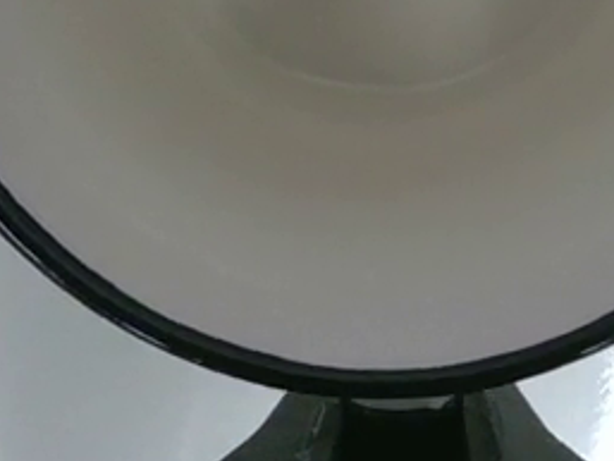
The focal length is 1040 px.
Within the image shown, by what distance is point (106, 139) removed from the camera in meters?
0.107

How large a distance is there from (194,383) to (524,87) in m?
0.108

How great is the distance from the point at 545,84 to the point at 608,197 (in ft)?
0.064

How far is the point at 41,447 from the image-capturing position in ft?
0.683

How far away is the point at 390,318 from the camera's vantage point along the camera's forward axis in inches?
4.06

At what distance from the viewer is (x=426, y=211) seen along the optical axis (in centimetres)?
11.1

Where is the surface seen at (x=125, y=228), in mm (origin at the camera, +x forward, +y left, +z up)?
(104, 18, 0)

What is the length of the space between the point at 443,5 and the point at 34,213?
0.055 meters

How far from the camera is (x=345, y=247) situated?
109mm

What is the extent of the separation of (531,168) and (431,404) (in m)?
0.028

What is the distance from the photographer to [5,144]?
0.099 m

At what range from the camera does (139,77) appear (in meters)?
0.112

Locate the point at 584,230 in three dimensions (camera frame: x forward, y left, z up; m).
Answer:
(0.102, -0.028, 0.000)

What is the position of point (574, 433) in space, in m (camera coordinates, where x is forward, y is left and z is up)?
(0.208, -0.055, -0.042)

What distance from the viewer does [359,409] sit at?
11.7 centimetres

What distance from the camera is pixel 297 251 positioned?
0.108 m

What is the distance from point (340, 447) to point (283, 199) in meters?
0.027

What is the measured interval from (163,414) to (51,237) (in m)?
0.112
